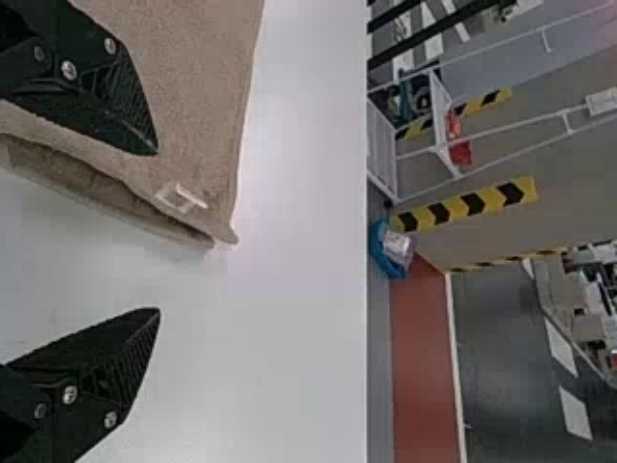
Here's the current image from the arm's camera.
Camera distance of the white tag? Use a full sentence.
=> The white tag appears at a camera distance of 0.30 meters.
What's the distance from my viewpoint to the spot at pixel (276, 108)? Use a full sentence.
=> The spot at pixel (276, 108) has a depth from the camera of 0.44 meters.
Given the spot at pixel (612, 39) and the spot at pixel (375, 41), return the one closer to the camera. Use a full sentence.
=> Depth-wise, of the spot at pixel (612, 39) and the spot at pixel (375, 41), the nearer is the spot at pixel (612, 39).
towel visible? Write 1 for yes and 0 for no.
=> 1
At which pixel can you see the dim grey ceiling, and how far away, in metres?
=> The camera can't see the dim grey ceiling from here.
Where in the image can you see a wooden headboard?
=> I don't see the wooden headboard anywhere in the frame.
